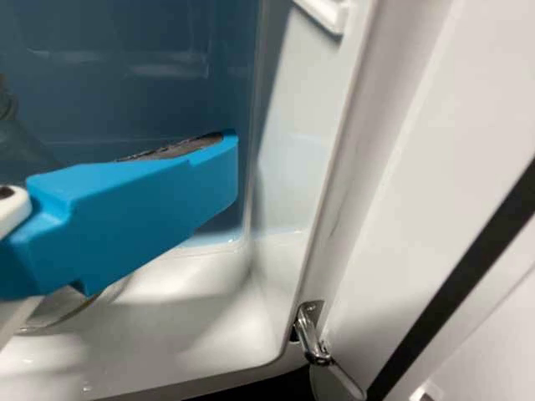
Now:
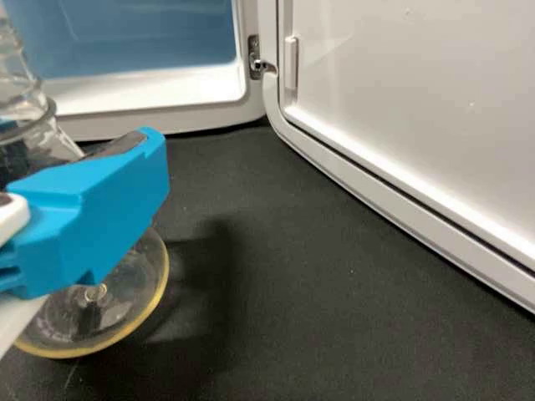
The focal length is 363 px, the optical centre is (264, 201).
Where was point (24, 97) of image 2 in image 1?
out of view
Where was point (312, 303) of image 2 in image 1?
out of view
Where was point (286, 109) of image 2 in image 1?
out of view
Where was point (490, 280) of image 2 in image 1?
out of view
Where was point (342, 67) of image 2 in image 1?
out of view
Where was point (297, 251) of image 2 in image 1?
out of view
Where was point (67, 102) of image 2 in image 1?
out of view
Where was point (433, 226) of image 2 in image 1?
out of view
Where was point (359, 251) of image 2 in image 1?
out of view
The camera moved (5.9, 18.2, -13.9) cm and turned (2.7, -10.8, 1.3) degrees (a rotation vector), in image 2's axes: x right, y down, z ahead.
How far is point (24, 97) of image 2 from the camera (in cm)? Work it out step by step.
In image 1: out of view, so can't triangulate
Estimated depth: about 12.8 cm
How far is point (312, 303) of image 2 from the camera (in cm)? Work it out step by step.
In image 1: out of view, so can't triangulate
Estimated depth: about 19.1 cm
